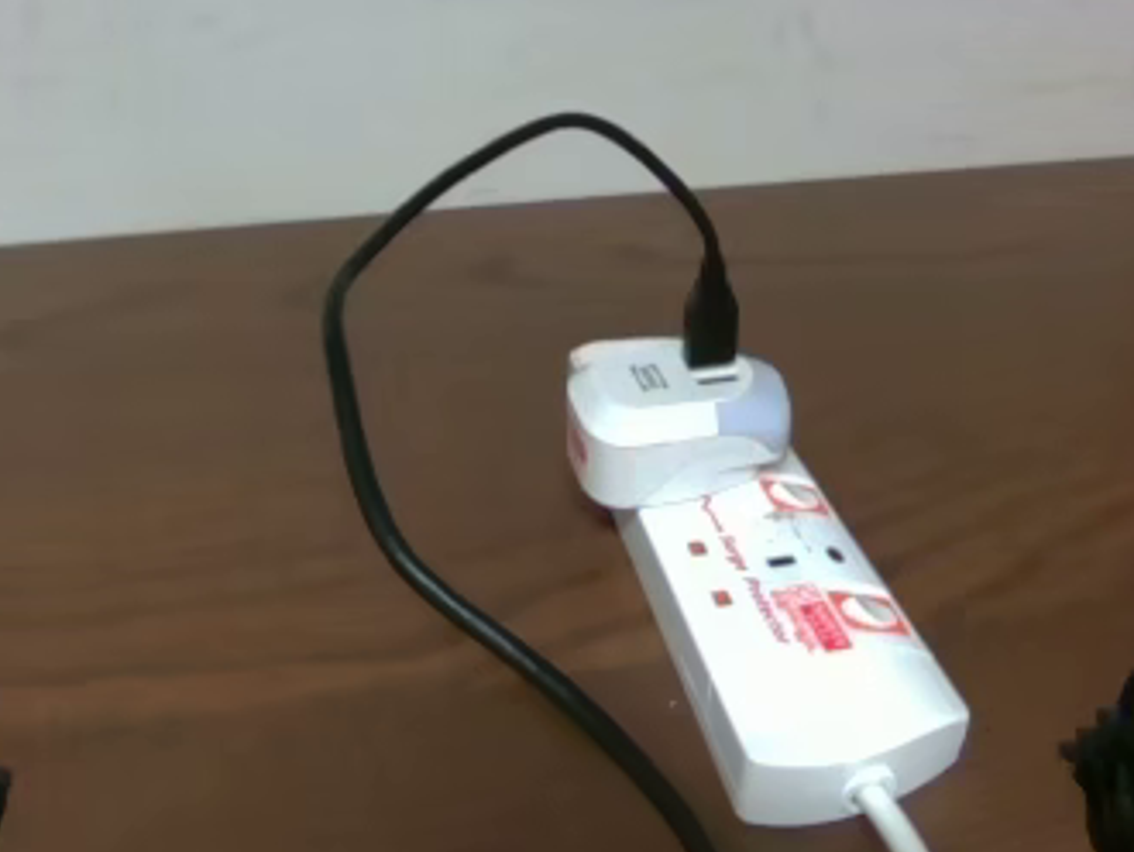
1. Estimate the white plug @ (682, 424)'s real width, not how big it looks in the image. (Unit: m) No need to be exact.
0.07
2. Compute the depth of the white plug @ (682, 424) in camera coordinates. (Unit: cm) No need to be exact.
34
